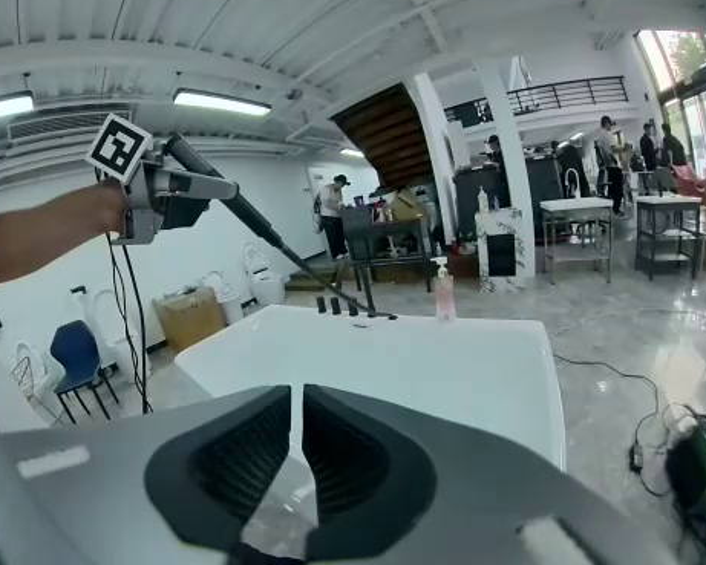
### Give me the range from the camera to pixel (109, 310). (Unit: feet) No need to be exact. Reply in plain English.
Seen from the camera, pixel (109, 310) lies at a depth of 5 feet.

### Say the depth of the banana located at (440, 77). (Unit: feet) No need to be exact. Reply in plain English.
I'd need a view that shows the banana, and this one doesn't.

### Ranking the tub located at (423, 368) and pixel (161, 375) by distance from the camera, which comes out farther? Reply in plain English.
From the camera's viewpoint, the farther of the tub located at (423, 368) and pixel (161, 375) is pixel (161, 375).

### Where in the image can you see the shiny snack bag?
I don't see the shiny snack bag anywhere in the frame.

